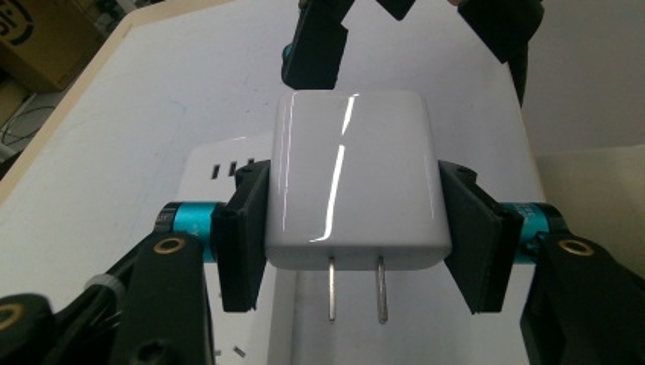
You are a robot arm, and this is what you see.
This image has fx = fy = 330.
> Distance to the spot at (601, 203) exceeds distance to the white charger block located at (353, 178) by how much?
It's 0.205 m farther away.
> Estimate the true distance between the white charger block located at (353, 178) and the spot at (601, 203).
Close to 0.313 m.
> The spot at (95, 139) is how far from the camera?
That's 0.376 m.
